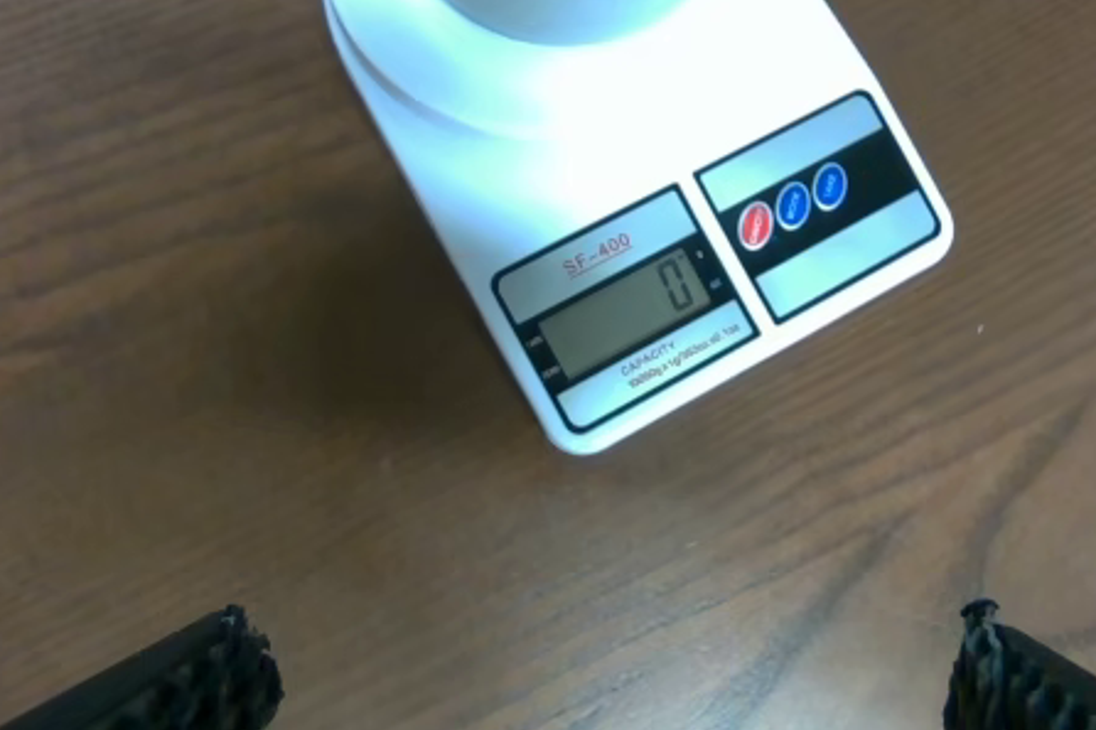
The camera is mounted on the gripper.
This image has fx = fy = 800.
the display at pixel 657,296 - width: 0.7 inches
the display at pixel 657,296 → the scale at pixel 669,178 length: 1.5 inches
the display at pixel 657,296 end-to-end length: 2.0 inches
